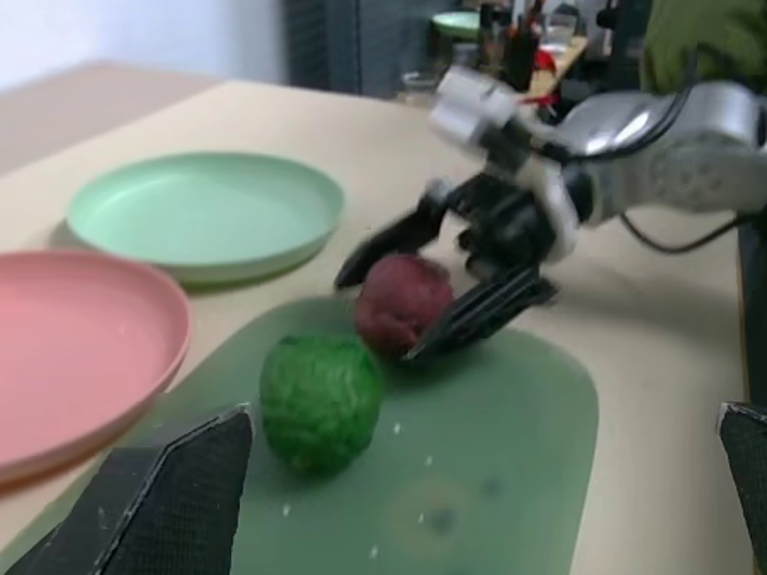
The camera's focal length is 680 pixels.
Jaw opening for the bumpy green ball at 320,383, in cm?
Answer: 4.9 cm
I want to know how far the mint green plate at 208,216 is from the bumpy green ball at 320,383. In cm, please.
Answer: 28.0 cm
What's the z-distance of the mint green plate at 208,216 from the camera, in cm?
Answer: 49.6 cm
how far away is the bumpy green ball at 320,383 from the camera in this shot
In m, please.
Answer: 0.271 m
